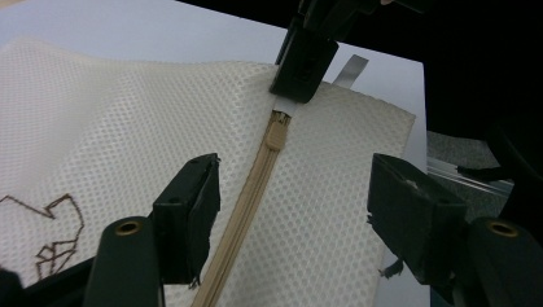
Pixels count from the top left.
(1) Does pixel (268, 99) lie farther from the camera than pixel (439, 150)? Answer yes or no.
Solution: No
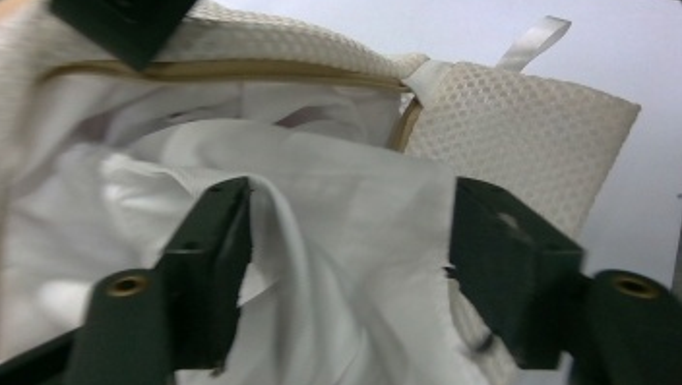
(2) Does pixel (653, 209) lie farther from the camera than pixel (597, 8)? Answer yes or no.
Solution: No
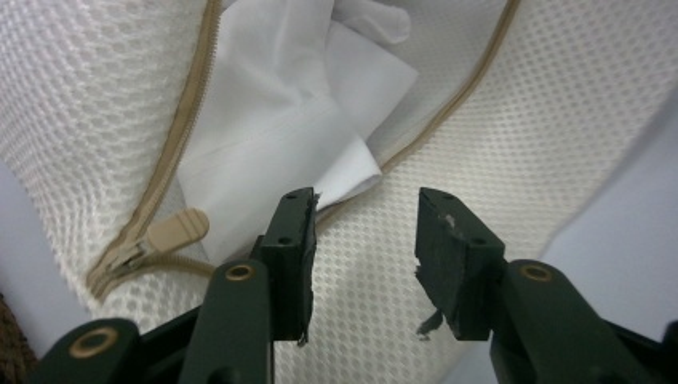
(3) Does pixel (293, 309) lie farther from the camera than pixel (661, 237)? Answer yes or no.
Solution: No
